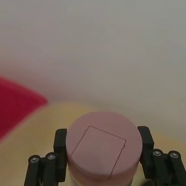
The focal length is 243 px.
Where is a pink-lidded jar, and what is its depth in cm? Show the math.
Pixel: (100, 147)
Endpoints: (67, 150), (142, 147)
Size in pixels = √((142 − 67)² + (150 − 147)²) = 75 px
Physical size ≈ 4.6 cm
Depth = focal length × physical size / size in pixels = 243 × 4.6 / 75 = 14.9 cm
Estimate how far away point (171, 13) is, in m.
0.286
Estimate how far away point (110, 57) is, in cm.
34.2
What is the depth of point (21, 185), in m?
0.296
